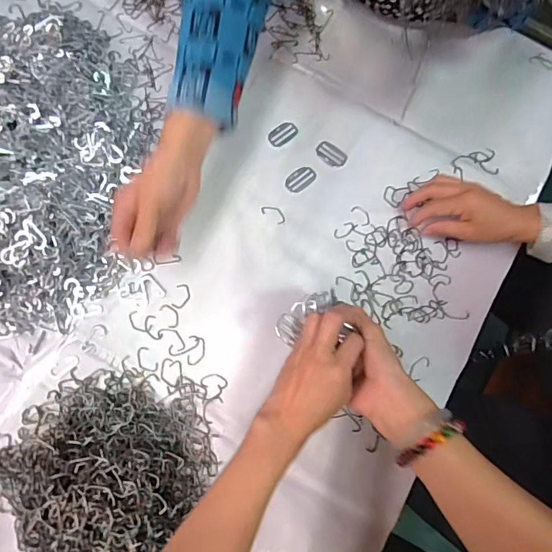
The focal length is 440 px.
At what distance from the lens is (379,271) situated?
1.917 feet

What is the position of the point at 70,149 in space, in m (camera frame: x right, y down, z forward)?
(-0.277, -0.171, 0.590)

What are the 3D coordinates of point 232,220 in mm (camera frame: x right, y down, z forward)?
(-60, -76, 597)

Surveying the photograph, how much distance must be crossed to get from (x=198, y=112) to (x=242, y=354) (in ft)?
0.937

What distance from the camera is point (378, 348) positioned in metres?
0.430

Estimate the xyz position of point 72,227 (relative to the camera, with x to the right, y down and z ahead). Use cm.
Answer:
(-25.7, -6.1, 54.8)

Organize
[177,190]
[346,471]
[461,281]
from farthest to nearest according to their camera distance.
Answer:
[461,281]
[346,471]
[177,190]

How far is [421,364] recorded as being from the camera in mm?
550

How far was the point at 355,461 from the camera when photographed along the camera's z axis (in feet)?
1.705

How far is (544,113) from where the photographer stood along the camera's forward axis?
65.9cm

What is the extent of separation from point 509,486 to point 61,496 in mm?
413

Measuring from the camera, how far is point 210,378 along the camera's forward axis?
539 millimetres

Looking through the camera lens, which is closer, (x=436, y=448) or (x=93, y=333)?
(x=436, y=448)

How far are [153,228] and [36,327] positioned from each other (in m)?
0.237

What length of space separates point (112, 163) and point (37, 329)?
236mm

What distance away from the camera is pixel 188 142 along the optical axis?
438 millimetres

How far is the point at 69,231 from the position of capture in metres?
0.548

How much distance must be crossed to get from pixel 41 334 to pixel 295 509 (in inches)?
14.78

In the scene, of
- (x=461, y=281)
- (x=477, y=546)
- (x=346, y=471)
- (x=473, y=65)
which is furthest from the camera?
(x=473, y=65)

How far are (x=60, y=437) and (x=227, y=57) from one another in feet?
1.486

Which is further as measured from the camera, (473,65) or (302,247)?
(473,65)

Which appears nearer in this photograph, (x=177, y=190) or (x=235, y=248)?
(x=177, y=190)

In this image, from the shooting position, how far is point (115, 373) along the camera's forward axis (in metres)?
0.535
